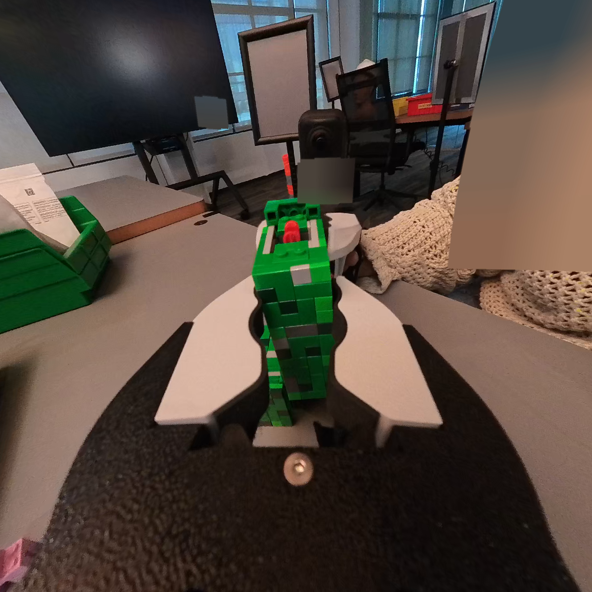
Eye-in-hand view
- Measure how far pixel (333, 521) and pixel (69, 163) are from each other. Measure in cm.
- 422.1 cm
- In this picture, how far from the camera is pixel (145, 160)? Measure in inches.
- 90.8 in
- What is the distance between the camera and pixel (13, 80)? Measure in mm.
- 1651 mm
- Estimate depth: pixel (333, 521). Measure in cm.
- 4.3 cm
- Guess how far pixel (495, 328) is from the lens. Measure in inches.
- 9.4 in
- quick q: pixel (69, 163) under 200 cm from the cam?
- nope
